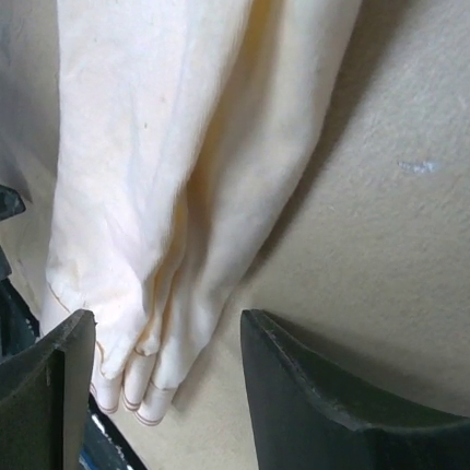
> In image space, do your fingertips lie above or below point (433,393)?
above
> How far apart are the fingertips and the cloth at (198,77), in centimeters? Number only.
7
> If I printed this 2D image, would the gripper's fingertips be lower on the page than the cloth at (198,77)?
yes
